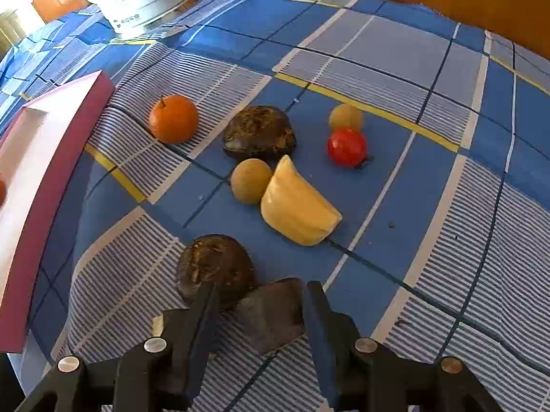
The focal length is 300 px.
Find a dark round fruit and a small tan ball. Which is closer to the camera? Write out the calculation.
Dark round fruit: pixel (212, 266), depth ≈ 15.0 cm
Small tan ball: pixel (250, 180), depth ≈ 17.6 cm
Comparison: 15.0 < 17.6
Answer: dark round fruit
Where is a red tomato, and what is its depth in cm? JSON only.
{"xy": [346, 146], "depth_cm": 17.7}
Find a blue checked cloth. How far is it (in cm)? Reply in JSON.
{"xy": [481, 212], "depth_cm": 15.1}
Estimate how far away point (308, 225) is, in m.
0.156
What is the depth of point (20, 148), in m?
0.305
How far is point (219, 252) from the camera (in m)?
0.154
